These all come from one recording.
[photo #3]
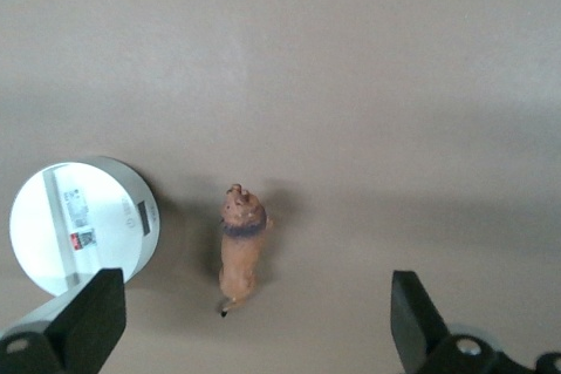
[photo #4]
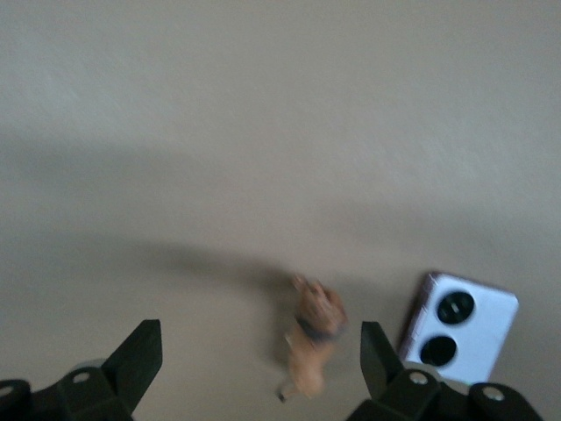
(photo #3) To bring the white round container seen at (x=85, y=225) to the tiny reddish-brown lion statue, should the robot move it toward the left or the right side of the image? Right.
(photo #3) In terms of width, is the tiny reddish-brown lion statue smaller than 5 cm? Yes.
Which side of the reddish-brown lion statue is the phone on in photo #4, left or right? Right.
